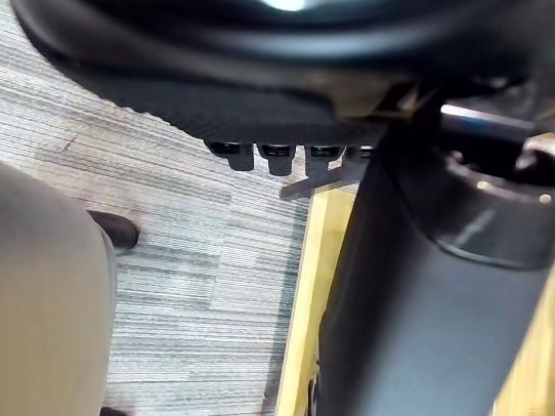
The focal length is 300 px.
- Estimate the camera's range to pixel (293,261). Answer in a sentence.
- Relative to the camera, pixel (293,261) sits at a depth of 61.5 centimetres.
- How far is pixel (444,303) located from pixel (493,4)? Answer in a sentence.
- The actual distance between pixel (444,303) and pixel (493,4) is close to 3.7 centimetres.
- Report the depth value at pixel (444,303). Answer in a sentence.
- The distance between the lens and pixel (444,303) is 3.9 centimetres.
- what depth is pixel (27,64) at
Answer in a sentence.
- Pixel (27,64) has a depth from the camera of 47.2 centimetres.
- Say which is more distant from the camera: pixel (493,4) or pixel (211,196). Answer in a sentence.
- Between pixel (493,4) and pixel (211,196), the more distant from the lens is pixel (211,196).
